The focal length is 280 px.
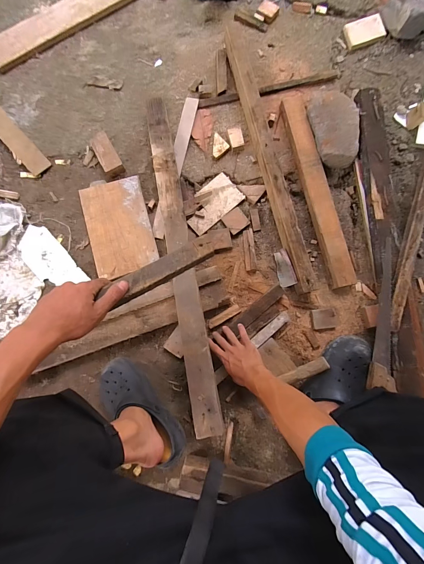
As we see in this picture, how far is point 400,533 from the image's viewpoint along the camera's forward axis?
23.8cm

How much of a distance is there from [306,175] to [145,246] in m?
0.48

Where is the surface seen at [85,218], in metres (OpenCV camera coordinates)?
(-0.351, -0.178, 0.789)

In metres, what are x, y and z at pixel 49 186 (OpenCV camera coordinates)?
(-0.465, -0.272, 0.810)

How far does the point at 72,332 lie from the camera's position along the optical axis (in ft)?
1.21

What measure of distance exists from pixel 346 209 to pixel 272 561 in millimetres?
770

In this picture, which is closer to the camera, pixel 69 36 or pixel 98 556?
pixel 98 556

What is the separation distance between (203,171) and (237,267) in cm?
29.8

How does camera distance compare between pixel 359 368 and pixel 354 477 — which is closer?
pixel 354 477

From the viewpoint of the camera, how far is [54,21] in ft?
2.84

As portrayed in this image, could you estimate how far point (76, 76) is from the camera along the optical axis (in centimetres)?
85.2

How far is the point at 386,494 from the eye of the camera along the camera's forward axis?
0.920 ft

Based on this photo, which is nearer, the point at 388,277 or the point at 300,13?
the point at 388,277

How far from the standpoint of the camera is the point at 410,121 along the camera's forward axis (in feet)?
2.73

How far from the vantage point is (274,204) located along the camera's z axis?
0.77 meters

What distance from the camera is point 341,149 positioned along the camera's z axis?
749mm

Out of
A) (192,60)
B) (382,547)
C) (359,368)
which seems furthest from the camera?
(192,60)

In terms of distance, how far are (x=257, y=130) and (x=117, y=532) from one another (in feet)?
2.86

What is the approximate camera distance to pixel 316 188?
0.76 m

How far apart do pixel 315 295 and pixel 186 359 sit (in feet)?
1.26

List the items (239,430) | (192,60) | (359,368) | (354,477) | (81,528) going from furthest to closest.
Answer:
(192,60) > (239,430) > (359,368) > (81,528) > (354,477)

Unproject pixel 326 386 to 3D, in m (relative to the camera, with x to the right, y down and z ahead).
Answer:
(0.262, 0.241, 0.651)

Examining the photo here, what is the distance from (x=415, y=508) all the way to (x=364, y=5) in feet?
4.33
